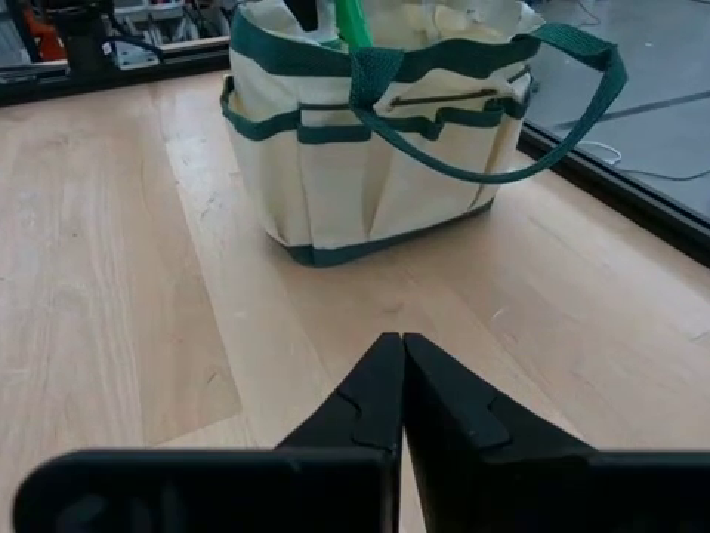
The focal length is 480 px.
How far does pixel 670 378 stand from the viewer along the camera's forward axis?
24.3 cm

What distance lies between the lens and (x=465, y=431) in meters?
0.06

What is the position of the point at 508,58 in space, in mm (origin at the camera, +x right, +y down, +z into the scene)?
(76, -104, 239)

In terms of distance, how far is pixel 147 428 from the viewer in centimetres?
22.9

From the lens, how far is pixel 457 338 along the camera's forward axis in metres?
0.27

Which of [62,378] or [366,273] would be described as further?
[366,273]

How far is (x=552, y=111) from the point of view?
270.7 cm

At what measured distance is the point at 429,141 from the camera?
271mm

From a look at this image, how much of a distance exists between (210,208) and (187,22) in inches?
80.30

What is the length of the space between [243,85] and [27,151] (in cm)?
35.3

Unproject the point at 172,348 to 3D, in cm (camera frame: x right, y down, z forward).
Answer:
(-10.4, 4.7, 27.0)

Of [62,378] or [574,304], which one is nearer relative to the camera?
[62,378]

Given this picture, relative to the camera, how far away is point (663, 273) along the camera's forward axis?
12.05 inches

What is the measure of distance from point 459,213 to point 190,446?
22.1 centimetres

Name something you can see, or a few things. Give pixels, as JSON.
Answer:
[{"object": "bag", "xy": [379, 135]}]

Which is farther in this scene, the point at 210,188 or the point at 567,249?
the point at 210,188

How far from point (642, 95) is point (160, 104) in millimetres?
3065

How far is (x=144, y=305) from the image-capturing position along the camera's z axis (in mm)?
298
